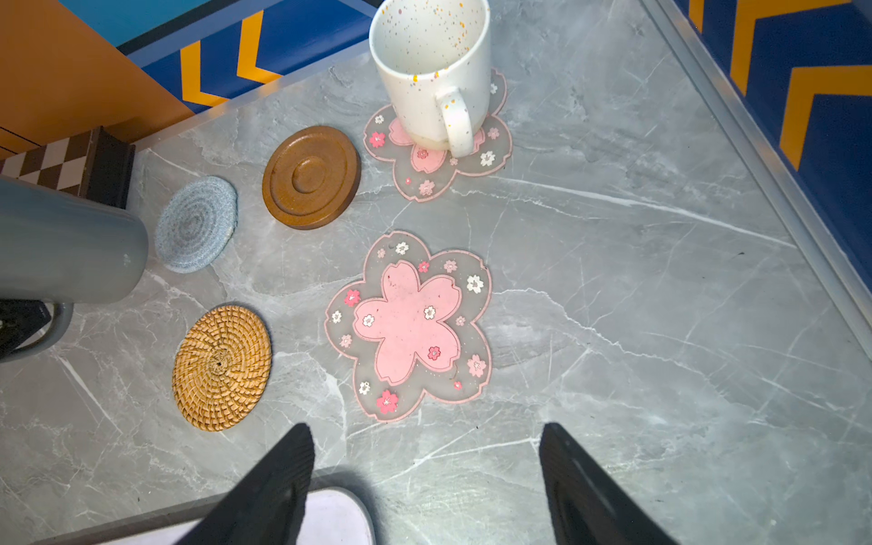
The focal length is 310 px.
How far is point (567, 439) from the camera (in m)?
0.083
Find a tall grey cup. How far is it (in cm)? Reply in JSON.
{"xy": [65, 245], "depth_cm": 21.6}
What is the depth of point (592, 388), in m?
0.229
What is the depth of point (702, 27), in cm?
32.5
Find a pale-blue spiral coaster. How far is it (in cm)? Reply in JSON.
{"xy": [195, 224], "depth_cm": 34.2}
